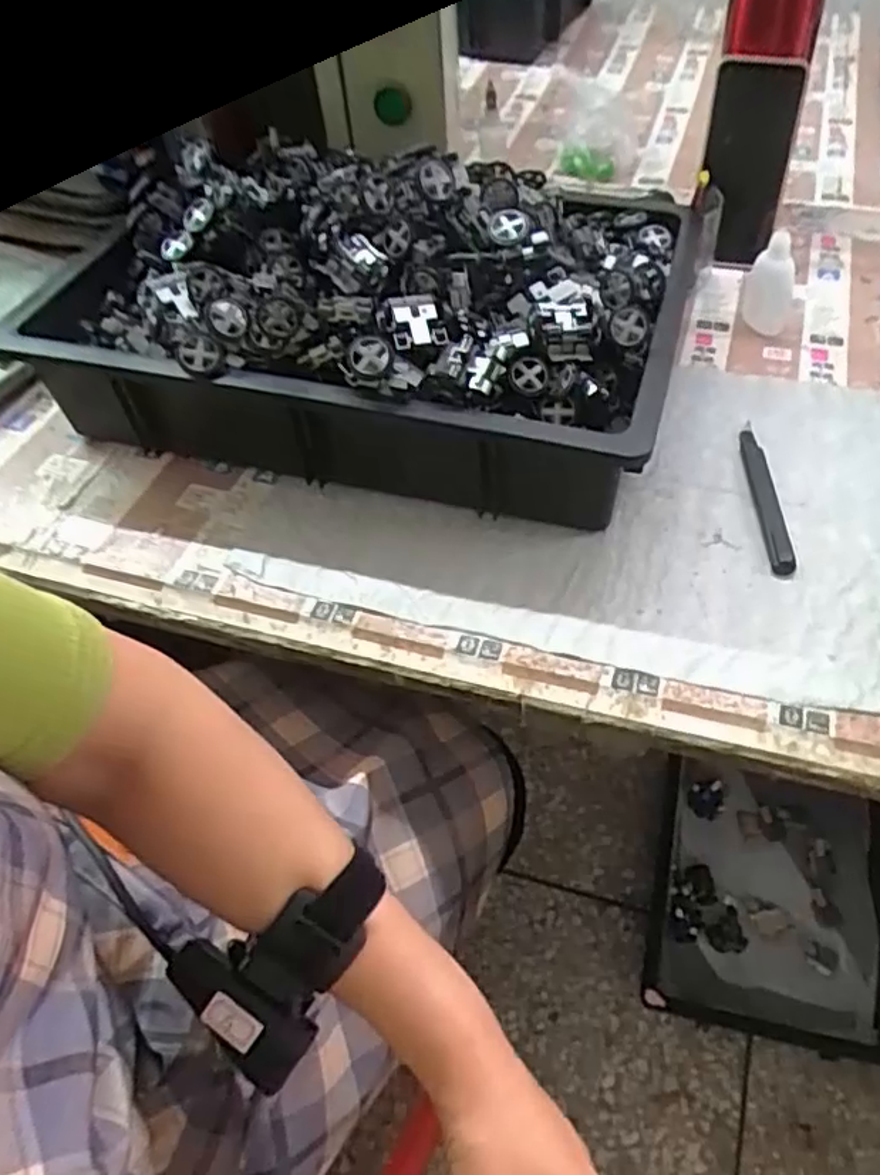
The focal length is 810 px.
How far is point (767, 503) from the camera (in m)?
0.567
